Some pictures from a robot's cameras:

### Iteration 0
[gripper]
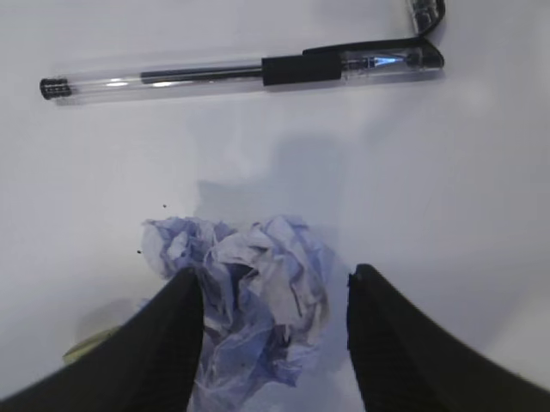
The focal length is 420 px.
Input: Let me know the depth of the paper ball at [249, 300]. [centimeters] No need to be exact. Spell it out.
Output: fourteen centimetres
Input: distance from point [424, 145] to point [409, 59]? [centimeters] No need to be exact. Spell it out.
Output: three centimetres
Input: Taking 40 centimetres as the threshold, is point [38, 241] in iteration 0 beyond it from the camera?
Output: no

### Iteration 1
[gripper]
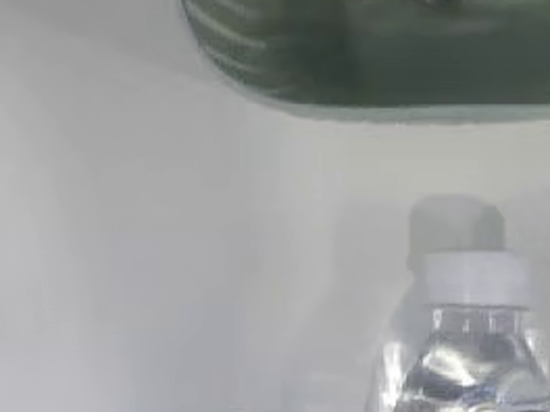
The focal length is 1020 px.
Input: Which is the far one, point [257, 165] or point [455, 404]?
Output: point [257, 165]

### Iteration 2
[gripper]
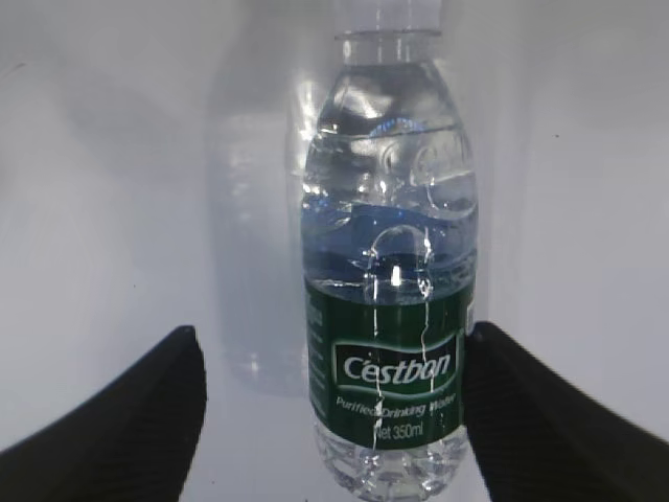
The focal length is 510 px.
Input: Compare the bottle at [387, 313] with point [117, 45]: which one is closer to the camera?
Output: the bottle at [387, 313]
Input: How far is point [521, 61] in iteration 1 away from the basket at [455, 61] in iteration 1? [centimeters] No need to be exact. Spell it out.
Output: two centimetres
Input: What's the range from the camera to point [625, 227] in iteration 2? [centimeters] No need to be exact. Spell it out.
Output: twenty-two centimetres
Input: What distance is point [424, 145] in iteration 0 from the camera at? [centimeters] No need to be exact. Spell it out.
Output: seventeen centimetres
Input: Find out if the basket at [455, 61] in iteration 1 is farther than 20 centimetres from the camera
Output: yes
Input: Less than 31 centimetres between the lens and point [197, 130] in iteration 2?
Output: yes
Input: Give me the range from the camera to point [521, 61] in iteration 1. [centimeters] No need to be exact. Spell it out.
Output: thirty-three centimetres
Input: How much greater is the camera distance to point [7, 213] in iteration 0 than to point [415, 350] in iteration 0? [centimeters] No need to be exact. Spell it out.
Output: ten centimetres
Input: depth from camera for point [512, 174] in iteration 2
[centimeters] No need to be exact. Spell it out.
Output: twenty-one centimetres
